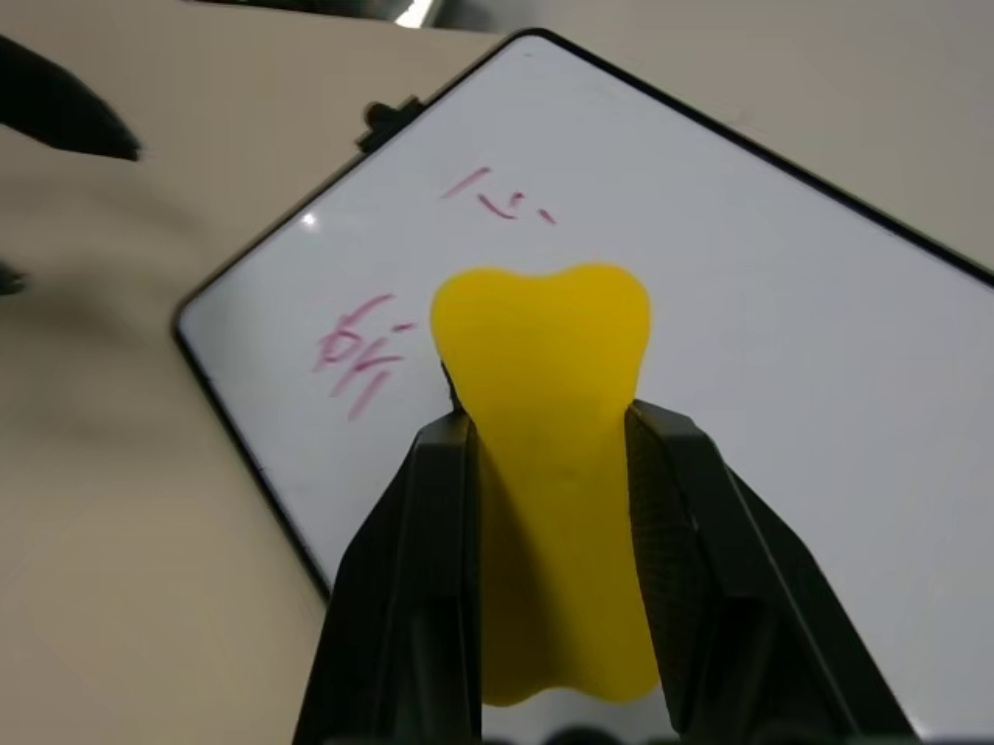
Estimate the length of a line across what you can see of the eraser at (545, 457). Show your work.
Real size ≈ 6.2 cm
Opposite edges: (538, 275), (554, 686)
Size in the image = √((554 − 538)² + (686 − 275)²) = 411 px
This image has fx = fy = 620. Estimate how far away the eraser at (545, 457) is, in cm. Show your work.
Distance from the camera = focal length × real size ÷ size in the image = 620 × 6.2 ÷ 411 = 9.4 cm
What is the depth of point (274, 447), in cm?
19.6
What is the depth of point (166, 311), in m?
0.236
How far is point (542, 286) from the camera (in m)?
0.100
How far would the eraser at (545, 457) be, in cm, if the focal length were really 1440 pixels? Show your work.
Distance from the camera = focal length × real size ÷ size in the image = 1440 × 6.2 ÷ 411 = 21.7 cm
